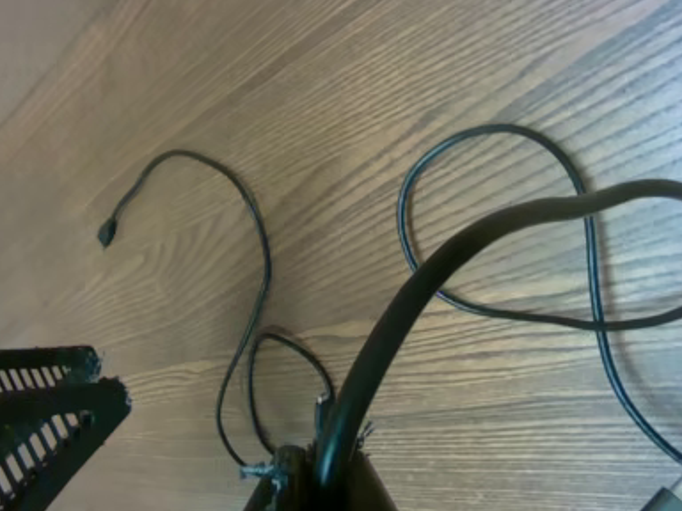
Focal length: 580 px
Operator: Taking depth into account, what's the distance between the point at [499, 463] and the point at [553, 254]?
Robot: 5.5 inches
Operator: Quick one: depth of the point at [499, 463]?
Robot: 14.5 inches
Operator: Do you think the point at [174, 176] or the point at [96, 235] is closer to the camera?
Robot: the point at [174, 176]
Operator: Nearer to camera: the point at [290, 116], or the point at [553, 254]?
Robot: the point at [553, 254]
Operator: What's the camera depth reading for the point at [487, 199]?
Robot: 13.9 inches
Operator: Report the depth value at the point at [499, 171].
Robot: 13.7 inches
